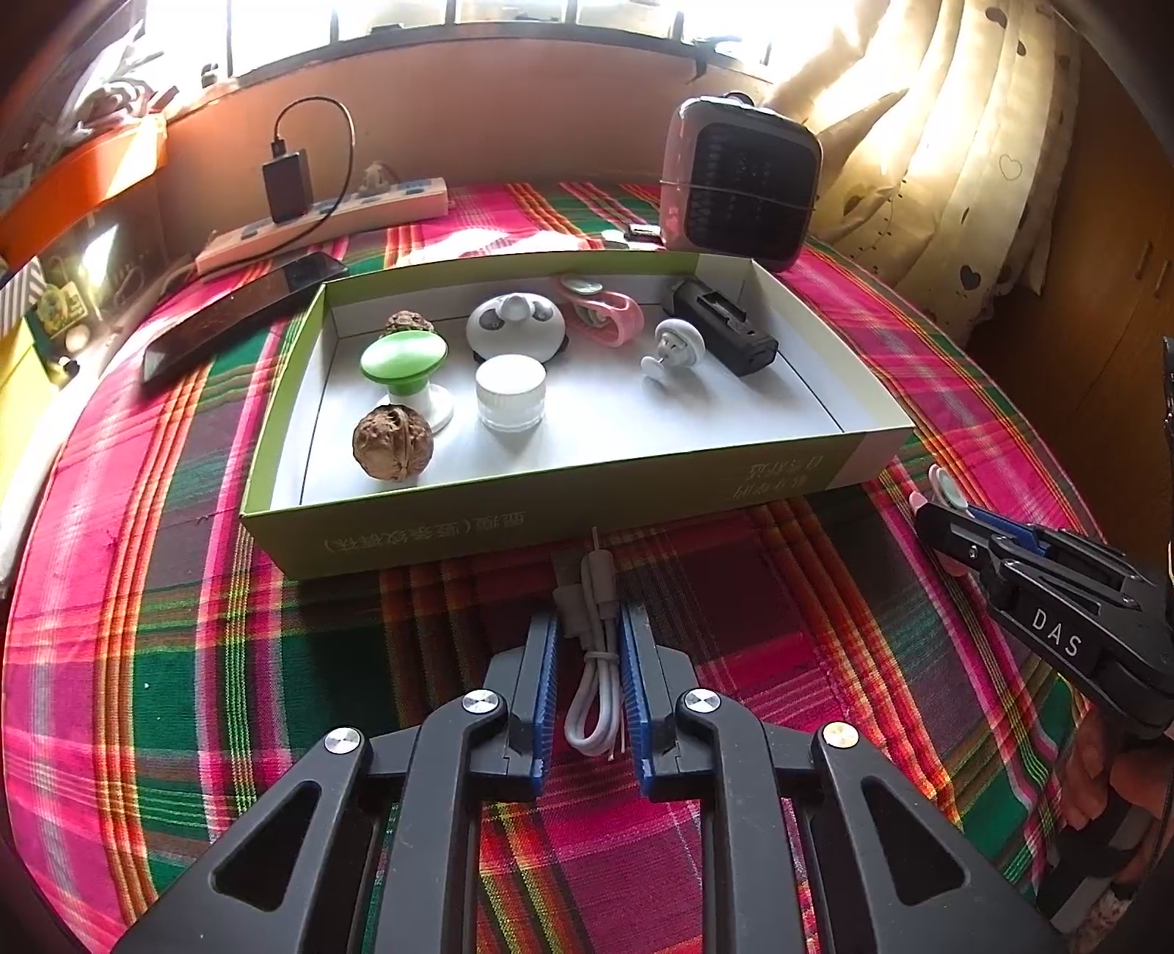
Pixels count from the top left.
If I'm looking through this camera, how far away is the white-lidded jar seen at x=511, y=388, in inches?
6.3 inches.
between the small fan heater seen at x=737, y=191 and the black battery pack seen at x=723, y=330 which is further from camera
The small fan heater.
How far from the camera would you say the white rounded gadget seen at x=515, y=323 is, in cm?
18.9 centimeters.
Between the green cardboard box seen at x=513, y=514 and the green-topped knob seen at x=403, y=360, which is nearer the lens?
The green cardboard box.
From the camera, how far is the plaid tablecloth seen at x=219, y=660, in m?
0.104 meters.
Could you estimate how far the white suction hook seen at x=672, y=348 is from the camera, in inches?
7.6 inches.
